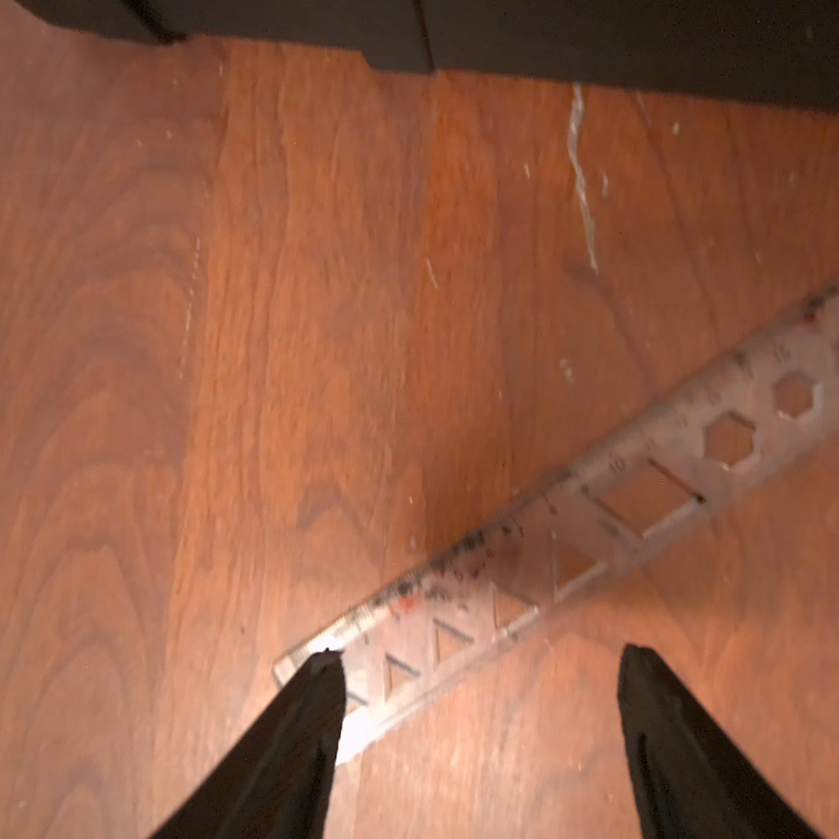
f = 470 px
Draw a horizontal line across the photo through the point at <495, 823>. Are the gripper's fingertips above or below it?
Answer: Above
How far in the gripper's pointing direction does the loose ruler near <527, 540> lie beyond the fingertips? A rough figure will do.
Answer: About 4cm
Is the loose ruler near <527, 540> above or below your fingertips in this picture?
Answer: Above
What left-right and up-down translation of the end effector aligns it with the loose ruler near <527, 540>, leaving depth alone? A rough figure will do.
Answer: Right 1cm and up 0cm
